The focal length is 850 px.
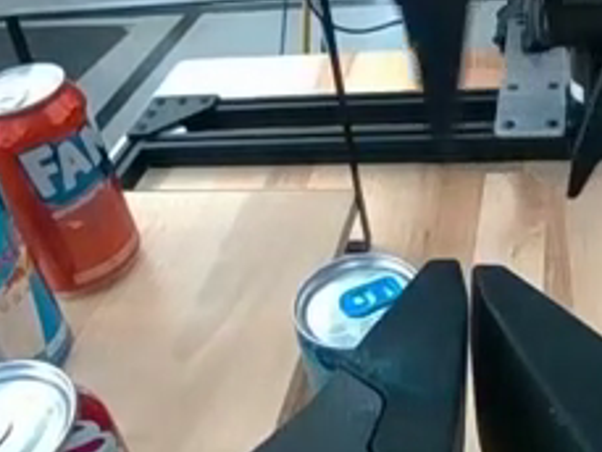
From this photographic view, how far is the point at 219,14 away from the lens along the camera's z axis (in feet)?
10.168

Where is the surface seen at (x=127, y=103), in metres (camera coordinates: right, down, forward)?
(-0.528, -0.383, 2.676)

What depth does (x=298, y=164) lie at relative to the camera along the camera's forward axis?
652 millimetres

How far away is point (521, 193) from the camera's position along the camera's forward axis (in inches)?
22.59

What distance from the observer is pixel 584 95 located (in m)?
0.575

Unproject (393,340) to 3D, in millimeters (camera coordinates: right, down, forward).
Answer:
(9, 11, 81)

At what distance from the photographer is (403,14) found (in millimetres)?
258

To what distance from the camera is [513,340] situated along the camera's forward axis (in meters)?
0.081

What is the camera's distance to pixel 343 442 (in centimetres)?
6.3

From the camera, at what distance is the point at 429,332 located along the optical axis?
0.273 ft

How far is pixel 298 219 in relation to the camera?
52.8 cm

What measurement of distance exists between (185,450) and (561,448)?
35.8cm

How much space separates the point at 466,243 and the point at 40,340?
0.260 meters

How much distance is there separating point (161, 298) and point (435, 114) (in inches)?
10.23

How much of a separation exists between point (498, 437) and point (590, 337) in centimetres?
1.5

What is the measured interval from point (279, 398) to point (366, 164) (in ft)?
0.862

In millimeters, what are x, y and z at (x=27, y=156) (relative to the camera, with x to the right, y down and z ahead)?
(-138, -37, 450)

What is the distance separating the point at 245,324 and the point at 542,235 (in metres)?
0.204
